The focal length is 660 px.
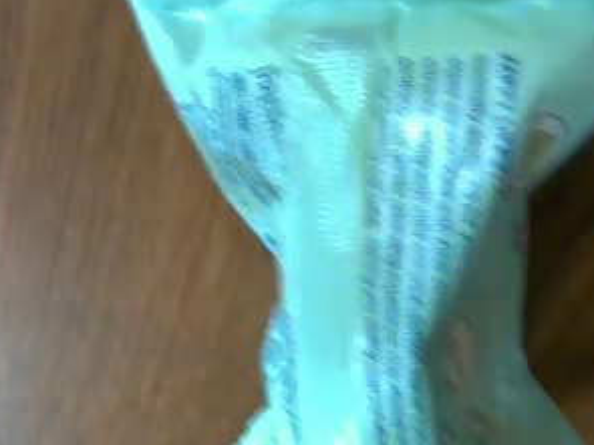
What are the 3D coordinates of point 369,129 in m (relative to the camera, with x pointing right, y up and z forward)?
(0.009, 0.012, 0.087)

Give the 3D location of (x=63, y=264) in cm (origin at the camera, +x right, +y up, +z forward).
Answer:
(-4.9, -0.9, 13.6)

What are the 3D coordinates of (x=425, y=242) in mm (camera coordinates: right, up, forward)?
(17, -3, 86)

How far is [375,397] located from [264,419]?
1.89 inches

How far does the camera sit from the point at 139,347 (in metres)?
0.143

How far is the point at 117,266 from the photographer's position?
0.136 m

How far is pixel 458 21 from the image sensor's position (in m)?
0.083

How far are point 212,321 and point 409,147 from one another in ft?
0.235

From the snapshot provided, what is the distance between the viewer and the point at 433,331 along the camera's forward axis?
89mm

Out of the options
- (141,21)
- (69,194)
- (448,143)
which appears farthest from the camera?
(69,194)

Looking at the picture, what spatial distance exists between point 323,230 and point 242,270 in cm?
4.9

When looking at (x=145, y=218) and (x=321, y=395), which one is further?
(x=145, y=218)

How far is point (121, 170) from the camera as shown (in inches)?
5.11

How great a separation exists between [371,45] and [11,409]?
11.8 cm

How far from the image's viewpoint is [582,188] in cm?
13.4

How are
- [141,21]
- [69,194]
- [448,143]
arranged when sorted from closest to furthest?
[448,143] < [141,21] < [69,194]

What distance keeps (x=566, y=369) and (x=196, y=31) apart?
0.109 metres

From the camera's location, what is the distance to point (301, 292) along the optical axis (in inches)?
3.80

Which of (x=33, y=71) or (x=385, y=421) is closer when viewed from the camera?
(x=385, y=421)

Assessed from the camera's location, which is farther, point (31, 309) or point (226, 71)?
point (31, 309)

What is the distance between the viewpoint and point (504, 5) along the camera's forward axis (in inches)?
3.23

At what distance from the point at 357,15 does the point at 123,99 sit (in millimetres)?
54

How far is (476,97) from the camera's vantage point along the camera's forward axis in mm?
83
